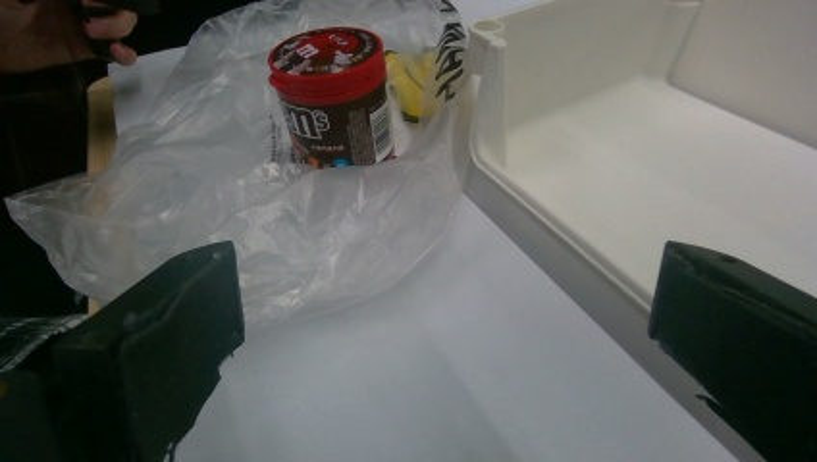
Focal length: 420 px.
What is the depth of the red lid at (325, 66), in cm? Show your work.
Physical size ≈ 5.8 cm
Edge pixels: (273, 71), (382, 61)
Size in pixels = √((382 - 273)² + (71 - 61)²) = 109 px
Depth = focal length · physical size / size in pixels = 420 · 5.8 / 109 = 22.3 cm
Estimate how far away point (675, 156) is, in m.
0.260
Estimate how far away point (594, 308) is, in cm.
18.9
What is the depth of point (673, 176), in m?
0.249
